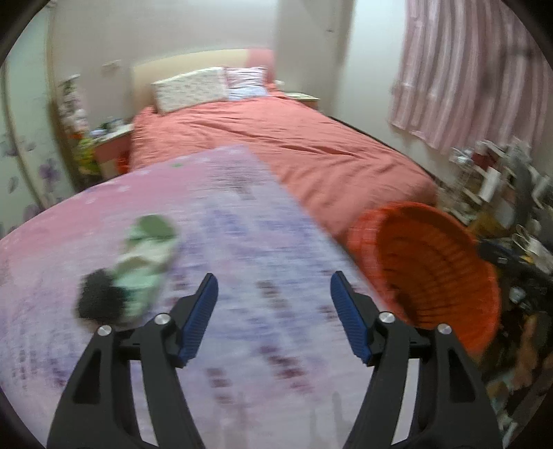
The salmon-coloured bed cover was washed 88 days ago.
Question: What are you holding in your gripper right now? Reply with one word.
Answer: Nothing

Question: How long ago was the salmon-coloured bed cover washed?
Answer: 88 days ago

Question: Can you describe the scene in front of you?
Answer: I'm looking at a bedroom with a table covered in a purple floral cloth, with a dark bunched item and a pale green one lying on it. To the right of the table is a round orange container, and behind it is a bed with a salmon-coloured cover and pillows. There are curtains at the right, and part of a person's arm shows at the right edge.

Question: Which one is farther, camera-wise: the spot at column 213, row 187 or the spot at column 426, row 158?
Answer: spot at column 426, row 158

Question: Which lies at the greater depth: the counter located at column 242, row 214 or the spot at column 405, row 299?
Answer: spot at column 405, row 299

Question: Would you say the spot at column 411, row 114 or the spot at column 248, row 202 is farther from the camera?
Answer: spot at column 411, row 114

